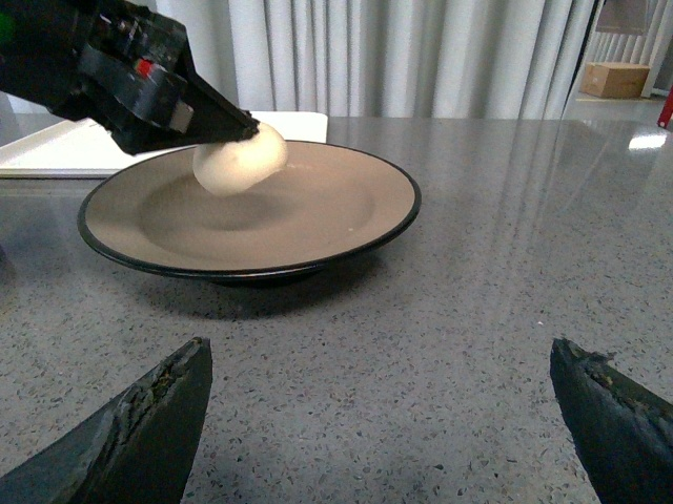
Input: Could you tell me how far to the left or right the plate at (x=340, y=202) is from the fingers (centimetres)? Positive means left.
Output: 0.6
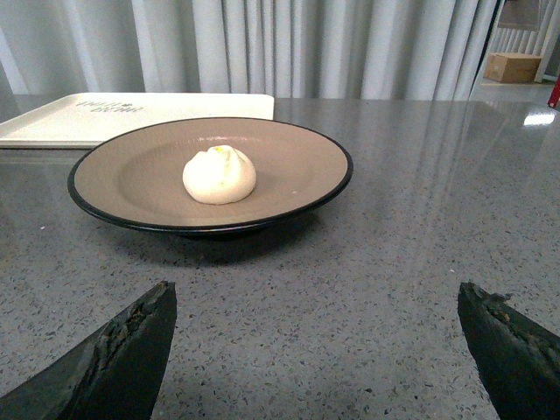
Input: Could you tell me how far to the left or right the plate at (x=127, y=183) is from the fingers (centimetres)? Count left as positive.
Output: 13.2
